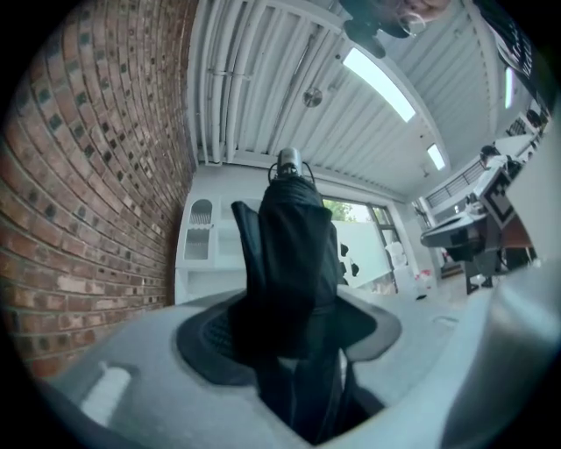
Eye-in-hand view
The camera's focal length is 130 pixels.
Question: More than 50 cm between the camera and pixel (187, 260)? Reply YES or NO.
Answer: YES

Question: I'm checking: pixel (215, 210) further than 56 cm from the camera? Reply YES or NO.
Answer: YES

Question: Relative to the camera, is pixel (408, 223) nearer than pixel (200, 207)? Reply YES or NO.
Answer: NO

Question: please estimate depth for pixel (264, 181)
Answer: 176.4 cm

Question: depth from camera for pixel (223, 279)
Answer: 105.5 cm

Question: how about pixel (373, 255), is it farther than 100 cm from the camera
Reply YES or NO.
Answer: YES

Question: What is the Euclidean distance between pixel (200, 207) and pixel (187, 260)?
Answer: 43.7 cm

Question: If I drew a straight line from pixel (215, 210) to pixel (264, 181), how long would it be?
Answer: 93.0 cm

